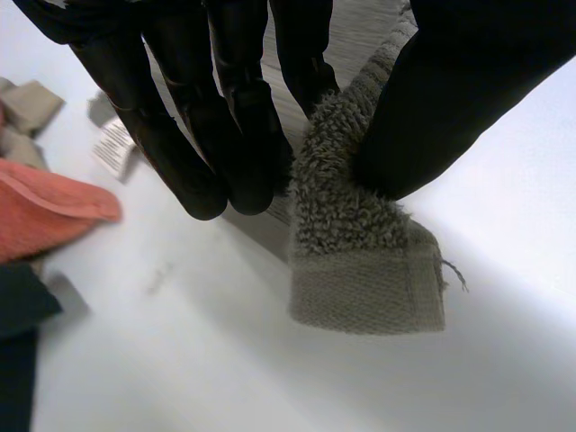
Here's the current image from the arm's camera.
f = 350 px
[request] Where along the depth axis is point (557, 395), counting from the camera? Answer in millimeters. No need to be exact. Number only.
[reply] 162
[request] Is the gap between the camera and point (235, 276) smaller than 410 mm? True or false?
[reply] true
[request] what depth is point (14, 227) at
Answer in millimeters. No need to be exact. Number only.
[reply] 263
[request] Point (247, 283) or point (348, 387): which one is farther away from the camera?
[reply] point (247, 283)
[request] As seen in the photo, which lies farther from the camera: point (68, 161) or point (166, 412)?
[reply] point (68, 161)
